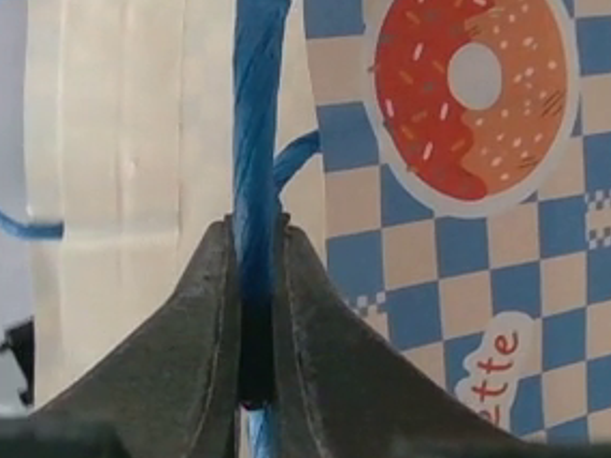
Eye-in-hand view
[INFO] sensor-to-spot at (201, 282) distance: 111 millimeters
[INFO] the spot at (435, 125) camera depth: 179 millimeters
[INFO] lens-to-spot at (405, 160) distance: 177 millimeters
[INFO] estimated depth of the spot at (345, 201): 172 millimeters
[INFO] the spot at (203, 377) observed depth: 86 millimeters
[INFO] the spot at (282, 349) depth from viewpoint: 95 millimeters
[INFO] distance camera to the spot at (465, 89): 182 millimeters
